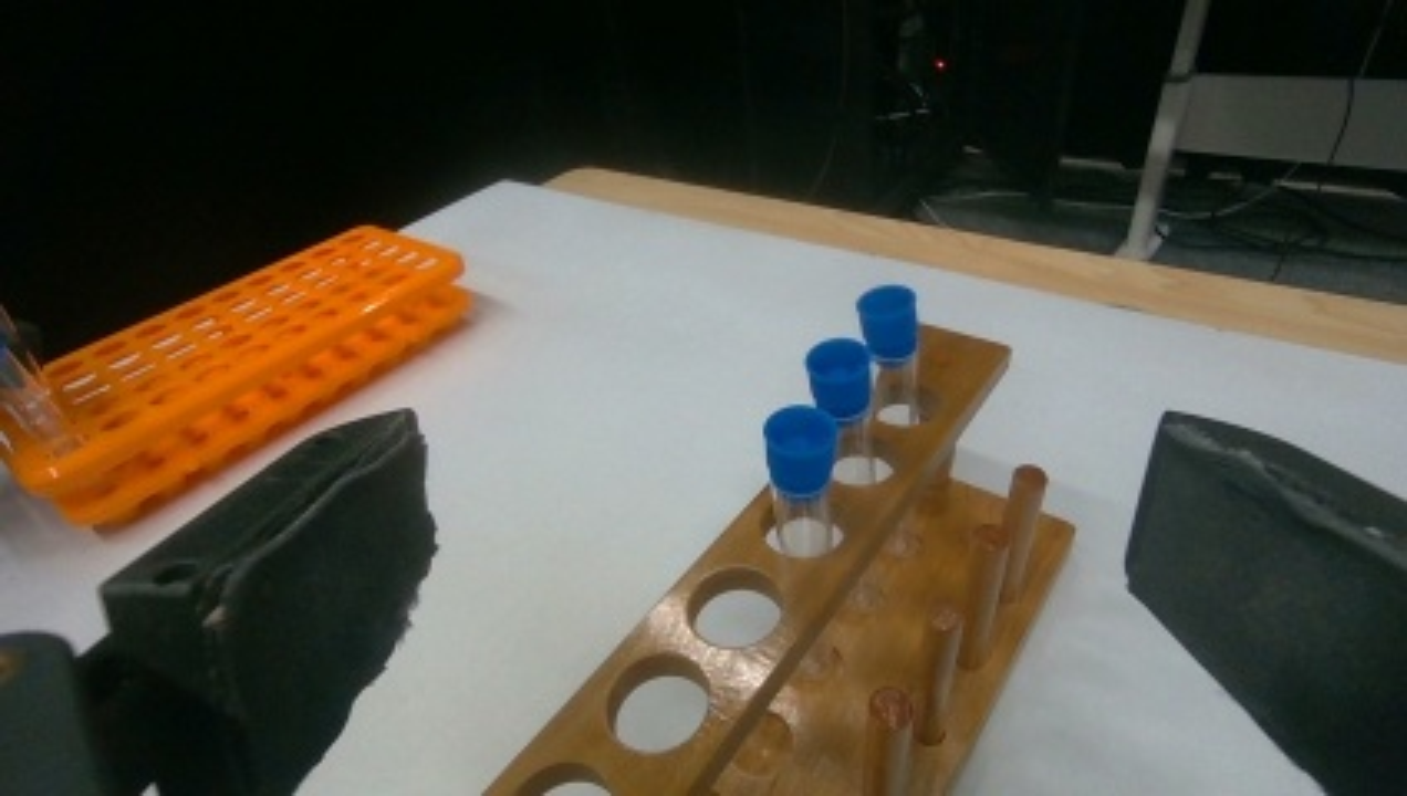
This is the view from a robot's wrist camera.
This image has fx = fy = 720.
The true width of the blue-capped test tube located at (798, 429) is 1.3 cm.
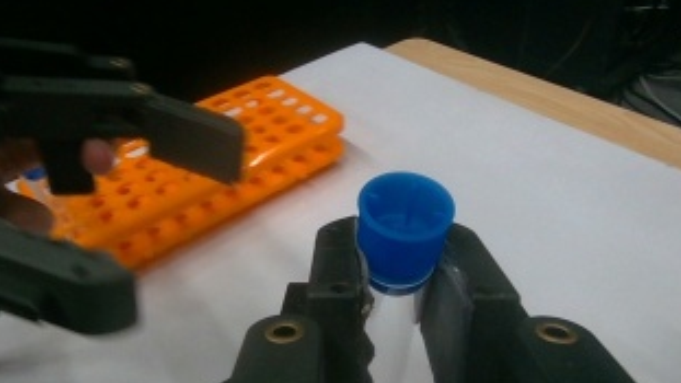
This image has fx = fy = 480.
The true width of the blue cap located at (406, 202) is 1.3 cm.
